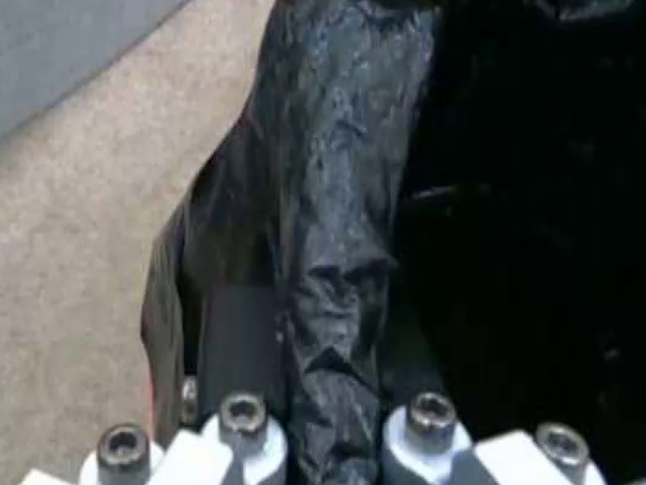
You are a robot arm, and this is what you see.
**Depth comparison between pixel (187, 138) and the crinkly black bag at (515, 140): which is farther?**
pixel (187, 138)

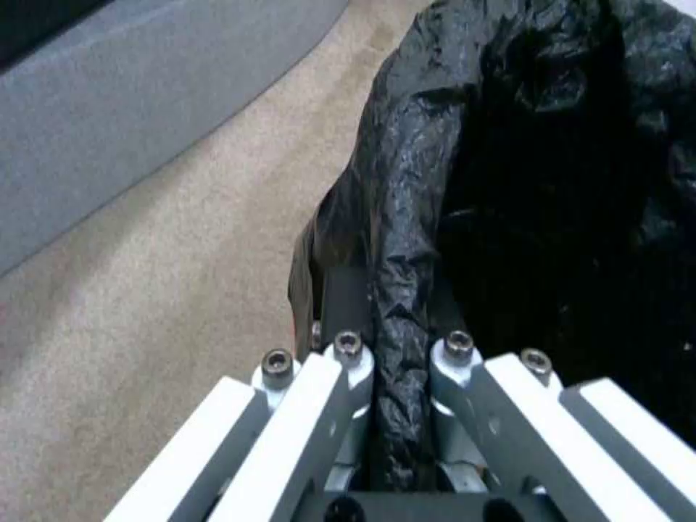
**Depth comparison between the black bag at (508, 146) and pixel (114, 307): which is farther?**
pixel (114, 307)

